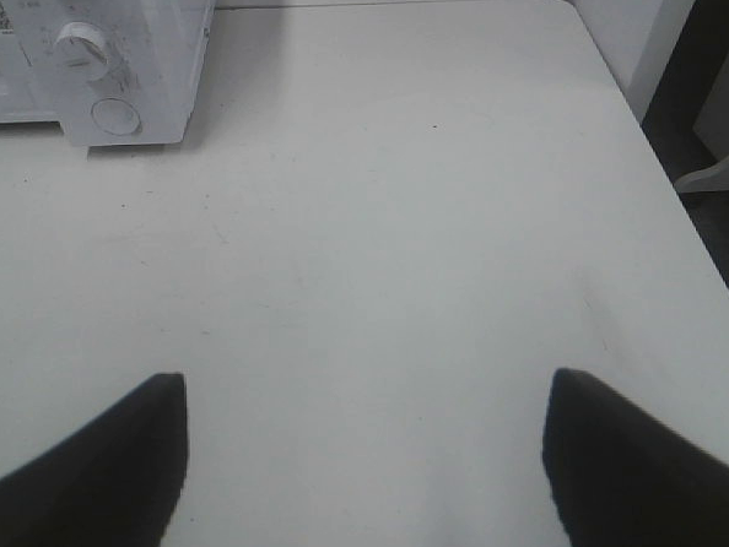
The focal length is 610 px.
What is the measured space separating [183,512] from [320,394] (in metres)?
0.101

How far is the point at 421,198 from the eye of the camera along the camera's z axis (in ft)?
1.628

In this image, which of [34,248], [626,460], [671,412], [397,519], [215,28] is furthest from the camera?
[215,28]

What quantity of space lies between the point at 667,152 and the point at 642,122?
3.577 ft

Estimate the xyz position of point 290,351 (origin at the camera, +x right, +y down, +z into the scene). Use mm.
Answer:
(-49, 52, 409)

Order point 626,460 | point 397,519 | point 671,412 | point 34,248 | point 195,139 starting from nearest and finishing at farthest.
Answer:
point 626,460
point 397,519
point 671,412
point 34,248
point 195,139

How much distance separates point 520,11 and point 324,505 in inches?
22.37

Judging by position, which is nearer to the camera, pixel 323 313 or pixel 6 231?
pixel 323 313

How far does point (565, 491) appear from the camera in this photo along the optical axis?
0.113m

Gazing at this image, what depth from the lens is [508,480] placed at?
1.169 ft

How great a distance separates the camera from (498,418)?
379 mm

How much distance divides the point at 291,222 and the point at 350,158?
0.287 feet

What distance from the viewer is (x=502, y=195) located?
0.499 meters

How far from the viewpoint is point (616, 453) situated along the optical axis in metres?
0.093

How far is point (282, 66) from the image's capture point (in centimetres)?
61.0

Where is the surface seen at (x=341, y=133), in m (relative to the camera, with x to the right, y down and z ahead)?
(-0.020, -0.126, 0.547)

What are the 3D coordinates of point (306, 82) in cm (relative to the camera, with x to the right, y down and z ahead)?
(-5.7, -18.6, 59.3)

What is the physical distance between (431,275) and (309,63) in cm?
28.9

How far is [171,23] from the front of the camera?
48.6 centimetres

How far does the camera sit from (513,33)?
0.648 meters

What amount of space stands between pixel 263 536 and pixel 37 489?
288 millimetres

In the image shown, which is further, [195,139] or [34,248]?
[195,139]

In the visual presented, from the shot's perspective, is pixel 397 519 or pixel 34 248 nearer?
pixel 397 519
